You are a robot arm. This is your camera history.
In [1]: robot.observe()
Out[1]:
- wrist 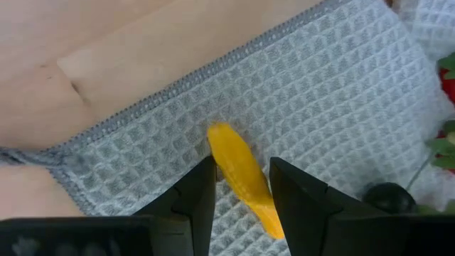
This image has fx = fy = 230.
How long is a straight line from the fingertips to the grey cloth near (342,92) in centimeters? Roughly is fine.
6
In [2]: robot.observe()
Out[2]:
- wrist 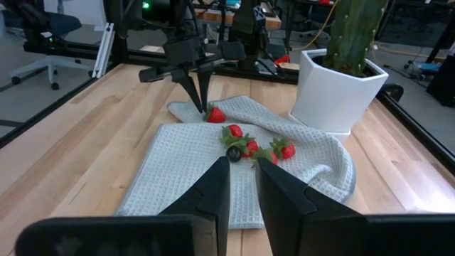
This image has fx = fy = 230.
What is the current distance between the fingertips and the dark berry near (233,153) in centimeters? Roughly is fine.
25
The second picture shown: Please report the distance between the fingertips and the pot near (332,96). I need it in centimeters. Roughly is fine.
31
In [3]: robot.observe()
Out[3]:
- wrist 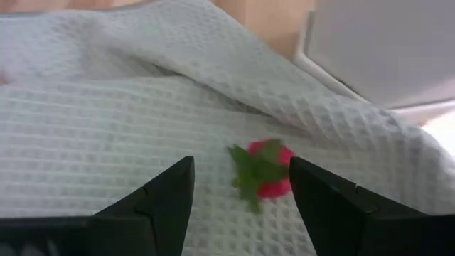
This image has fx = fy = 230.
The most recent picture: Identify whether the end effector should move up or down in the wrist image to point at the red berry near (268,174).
down
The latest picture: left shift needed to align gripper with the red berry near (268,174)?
No
